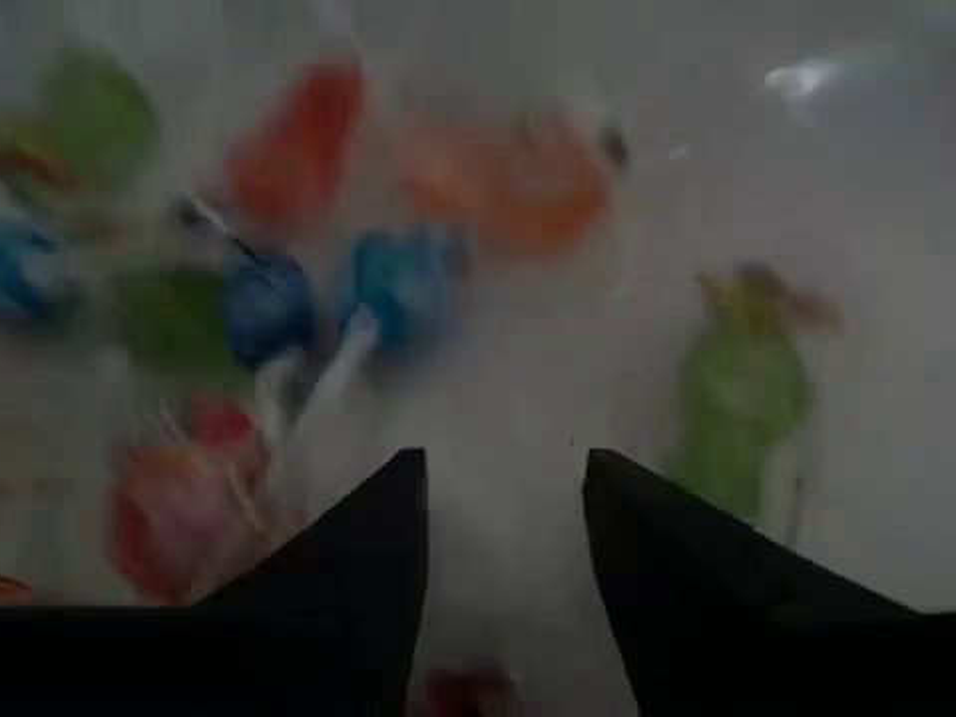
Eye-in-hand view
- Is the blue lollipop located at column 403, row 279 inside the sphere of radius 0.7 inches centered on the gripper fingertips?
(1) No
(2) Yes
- (1)
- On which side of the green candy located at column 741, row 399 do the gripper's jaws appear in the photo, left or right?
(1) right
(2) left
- (2)
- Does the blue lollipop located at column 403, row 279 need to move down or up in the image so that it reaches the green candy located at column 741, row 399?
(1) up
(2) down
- (2)
